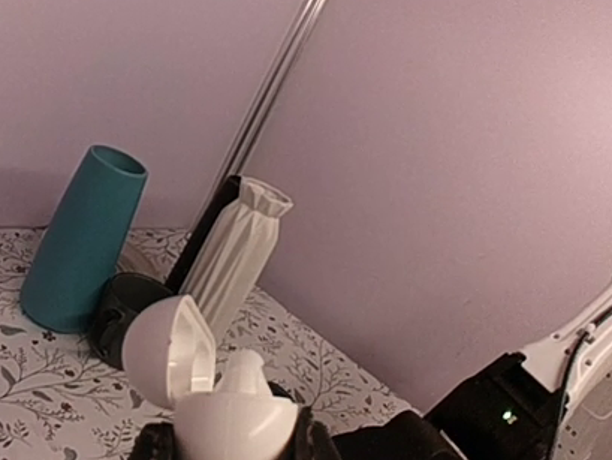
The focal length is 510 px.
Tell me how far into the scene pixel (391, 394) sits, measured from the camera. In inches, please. 33.0 in.
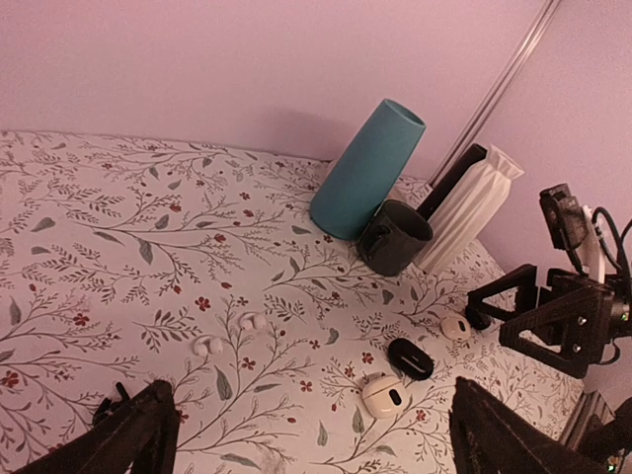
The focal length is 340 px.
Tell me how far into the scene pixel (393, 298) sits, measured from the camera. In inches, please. 18.8 in.
